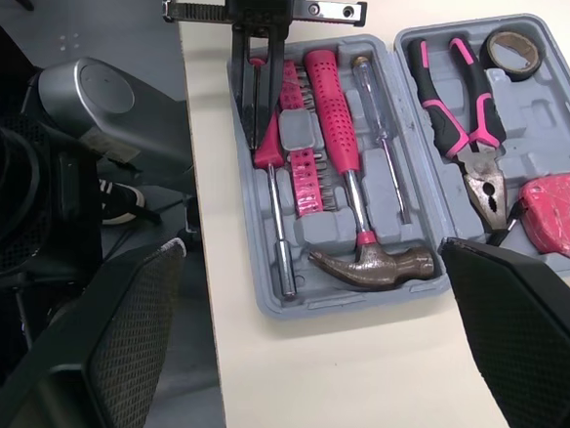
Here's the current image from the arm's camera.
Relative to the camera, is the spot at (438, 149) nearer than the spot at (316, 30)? yes
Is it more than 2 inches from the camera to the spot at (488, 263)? yes
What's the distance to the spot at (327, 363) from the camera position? 9.0 inches
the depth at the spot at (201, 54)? 12.2 inches
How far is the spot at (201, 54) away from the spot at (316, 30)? 3.8 inches
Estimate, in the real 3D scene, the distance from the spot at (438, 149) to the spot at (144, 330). 9.6 inches
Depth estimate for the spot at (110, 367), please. 2.4 inches
